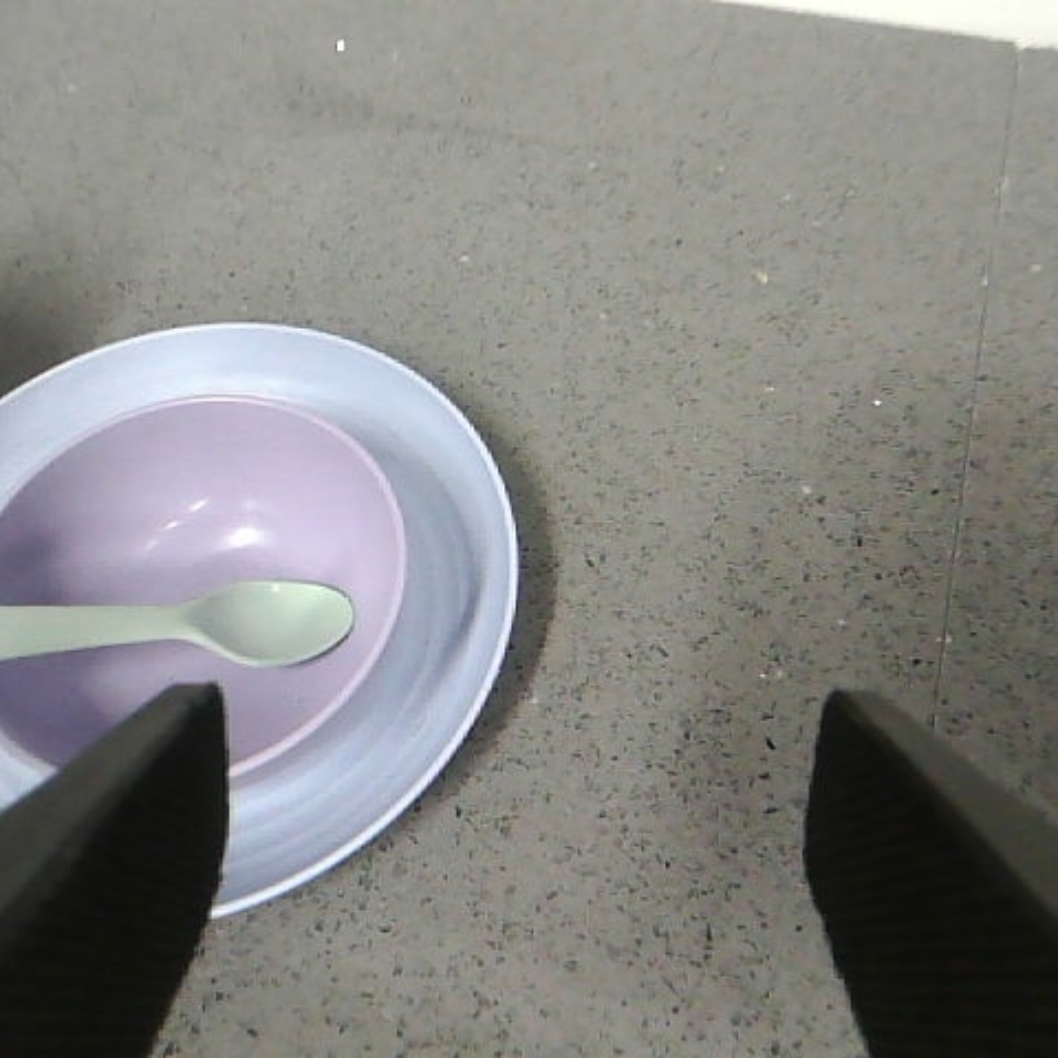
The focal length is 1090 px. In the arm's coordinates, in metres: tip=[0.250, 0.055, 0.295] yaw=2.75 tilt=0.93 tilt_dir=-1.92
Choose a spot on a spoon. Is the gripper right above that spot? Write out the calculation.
Spoon: pixel (256, 622)
Spot straight below the gripper: (547, 1018)
Offset right in the picture: about -0.094 m
Offset up in the picture: about 0.114 m
Picture right, in the arm's axes = (cos(yaw), sin(yaw)) = (cos(2.75), sin(2.75)) = (-0.924, 0.382)
Picture up, in the arm's axes = (-sin(yaw), cos(yaw)) = (-0.382, -0.924)
Move = offset right * picture right + offset up * picture up = -0.094 * (-0.924, 0.382) + 0.114 * (-0.382, -0.924) = (0.043, -0.141) m
New position = tip + move = (0.250, 0.055) + (0.043, -0.141) = (0.293, -0.086) m
Length of the move = sqrt(0.043^2 + (-0.141)^2) = 0.147 m
Lined up (within 0.02 m)? 0.147 >= 0.02, so no
